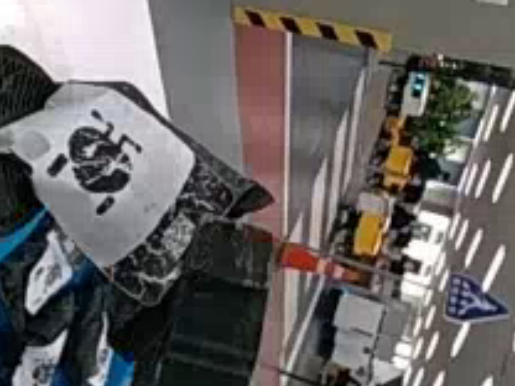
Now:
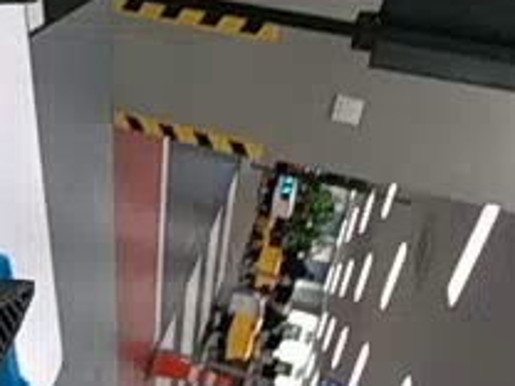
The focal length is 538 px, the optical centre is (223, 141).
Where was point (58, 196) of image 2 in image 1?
[184, 96]
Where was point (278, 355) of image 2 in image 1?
[407, 252]
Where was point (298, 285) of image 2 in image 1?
[429, 186]
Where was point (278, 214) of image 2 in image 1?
[408, 112]
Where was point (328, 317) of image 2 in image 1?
[460, 219]
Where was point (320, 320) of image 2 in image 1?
[452, 221]
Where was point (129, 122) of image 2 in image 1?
[250, 17]
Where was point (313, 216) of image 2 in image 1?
[447, 114]
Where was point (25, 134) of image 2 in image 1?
[137, 13]
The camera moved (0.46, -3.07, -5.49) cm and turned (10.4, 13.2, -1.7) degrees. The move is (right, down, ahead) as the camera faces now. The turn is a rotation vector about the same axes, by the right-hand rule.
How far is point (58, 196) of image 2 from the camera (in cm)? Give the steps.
In image 1: (184, 96)
Lens distortion: small
Without the rotation = (184, 96) rotated by (-10.4, -13.2, 1.7) degrees = (54, 191)
Disparity in y = 191 − 196 = -5 px, too small to triangulate
Depth ≈ 248.1 cm
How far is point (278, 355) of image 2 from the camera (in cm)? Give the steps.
In image 1: (407, 252)
Lens distortion: small
Without the rotation = (407, 252) rotated by (-10.4, -13.2, 1.7) degrees = (278, 355)
Disparity in x = 278 − 278 = 0 px, too small to triangulate
Depth ≈ 860.0 cm
